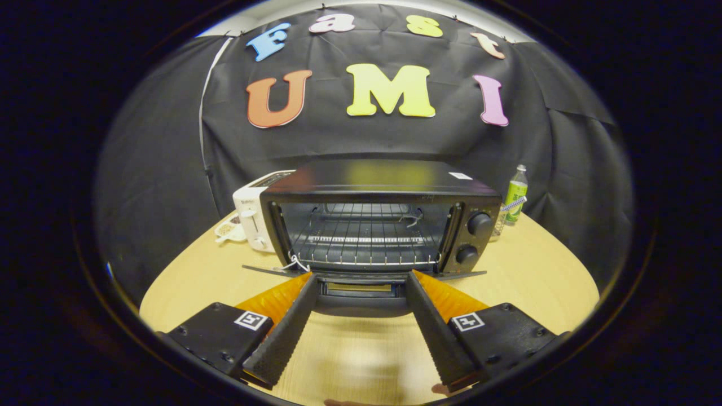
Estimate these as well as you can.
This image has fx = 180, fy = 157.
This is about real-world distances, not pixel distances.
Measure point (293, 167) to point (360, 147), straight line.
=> 27.2 centimetres
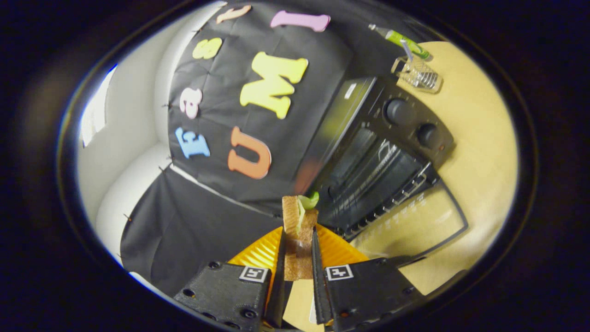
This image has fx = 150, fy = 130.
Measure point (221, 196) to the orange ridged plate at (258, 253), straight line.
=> 114.4 centimetres
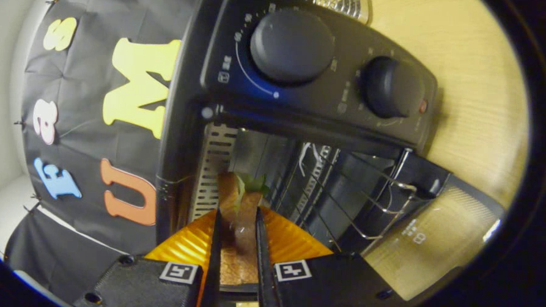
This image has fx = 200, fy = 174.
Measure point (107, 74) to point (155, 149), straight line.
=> 39.7 centimetres
